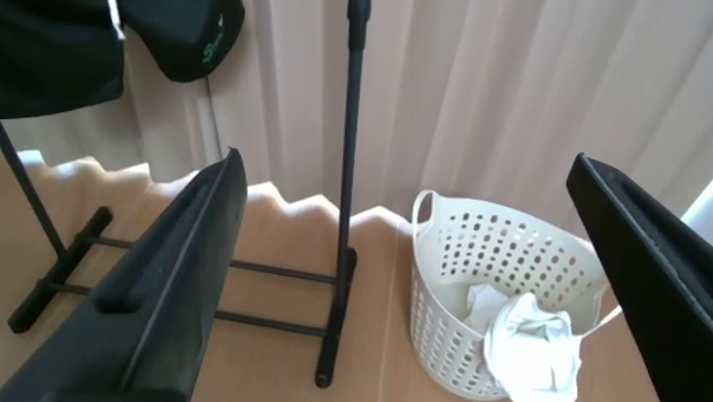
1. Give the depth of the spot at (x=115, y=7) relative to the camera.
Approx. 67.3 cm
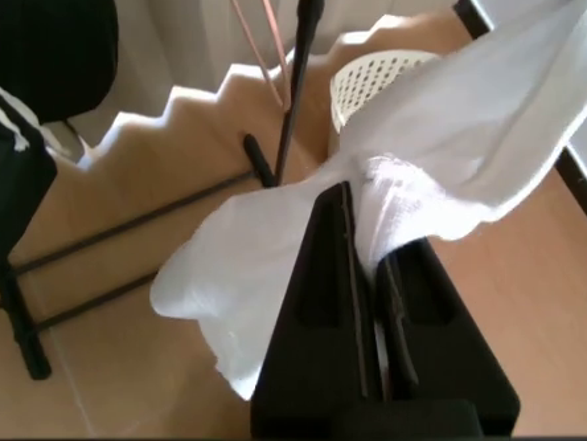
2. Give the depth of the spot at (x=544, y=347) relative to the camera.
Approx. 127.8 cm
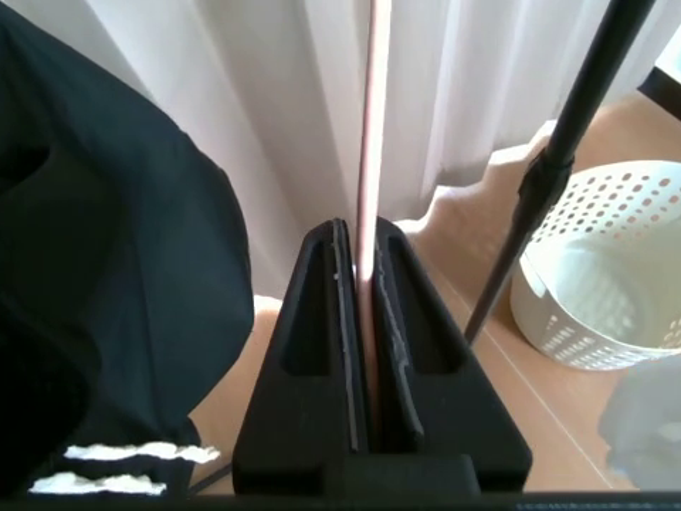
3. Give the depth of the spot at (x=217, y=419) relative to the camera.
Approx. 111.0 cm
